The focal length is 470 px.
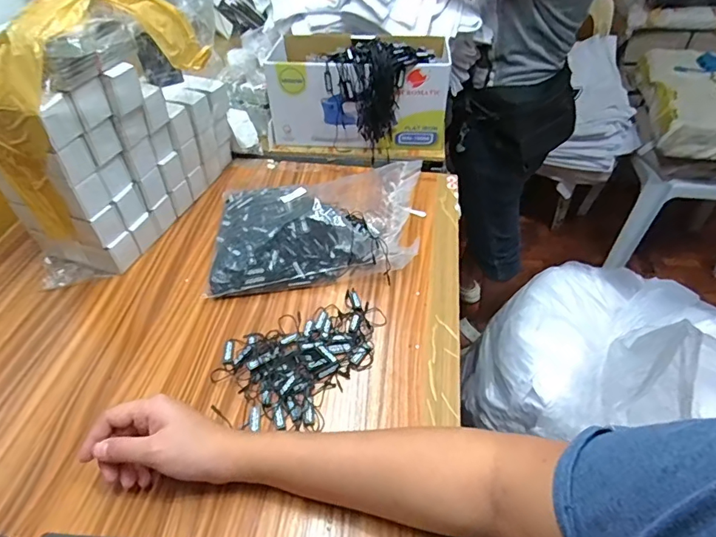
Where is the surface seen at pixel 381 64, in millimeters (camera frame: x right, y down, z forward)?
(34, -289, 668)

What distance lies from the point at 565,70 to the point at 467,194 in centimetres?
33.2

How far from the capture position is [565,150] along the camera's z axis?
1.662 m

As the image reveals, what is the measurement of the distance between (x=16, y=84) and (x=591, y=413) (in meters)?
1.021

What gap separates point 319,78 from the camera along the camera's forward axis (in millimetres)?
690

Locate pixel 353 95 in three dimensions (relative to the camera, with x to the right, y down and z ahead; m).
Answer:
(-0.006, -0.258, 0.699)

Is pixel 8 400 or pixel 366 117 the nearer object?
pixel 8 400

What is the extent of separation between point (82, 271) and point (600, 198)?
196.3cm

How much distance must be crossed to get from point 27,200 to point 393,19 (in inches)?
24.05

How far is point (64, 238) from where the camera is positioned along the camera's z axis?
0.561 m

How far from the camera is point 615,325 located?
997 millimetres

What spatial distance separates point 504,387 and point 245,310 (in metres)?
0.698

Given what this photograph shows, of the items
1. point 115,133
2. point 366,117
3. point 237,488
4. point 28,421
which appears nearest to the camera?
point 237,488

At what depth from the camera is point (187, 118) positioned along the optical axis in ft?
2.046

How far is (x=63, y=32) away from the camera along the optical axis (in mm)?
441

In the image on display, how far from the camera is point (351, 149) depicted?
0.760 metres

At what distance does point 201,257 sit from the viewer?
60.3 cm

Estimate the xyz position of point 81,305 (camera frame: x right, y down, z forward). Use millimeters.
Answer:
(-325, 44, 552)

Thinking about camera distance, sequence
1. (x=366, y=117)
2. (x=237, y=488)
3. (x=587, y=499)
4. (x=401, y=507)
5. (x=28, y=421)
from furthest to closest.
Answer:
(x=366, y=117)
(x=28, y=421)
(x=237, y=488)
(x=401, y=507)
(x=587, y=499)

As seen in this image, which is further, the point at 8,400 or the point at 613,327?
the point at 613,327

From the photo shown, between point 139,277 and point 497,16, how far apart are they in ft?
2.452

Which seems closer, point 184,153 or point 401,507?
point 401,507

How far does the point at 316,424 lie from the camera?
0.444 meters
